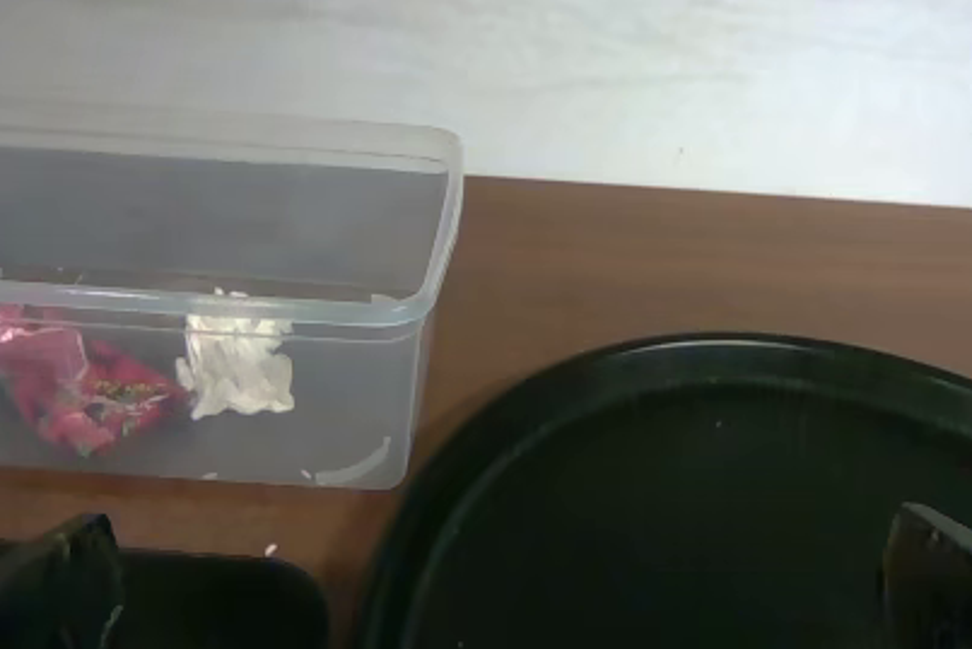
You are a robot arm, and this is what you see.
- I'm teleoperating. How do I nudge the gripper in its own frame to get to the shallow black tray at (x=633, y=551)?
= right: 4.9 cm, down: 16.2 cm, forward: 16.0 cm
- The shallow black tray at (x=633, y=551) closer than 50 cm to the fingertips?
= yes
